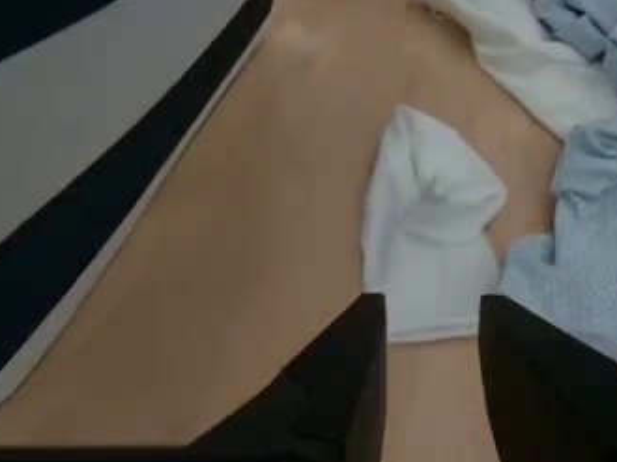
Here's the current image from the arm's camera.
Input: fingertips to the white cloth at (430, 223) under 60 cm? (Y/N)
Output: Y
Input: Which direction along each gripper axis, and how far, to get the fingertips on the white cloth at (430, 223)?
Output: right 1.9 cm, down 7.0 cm, forward 24.3 cm
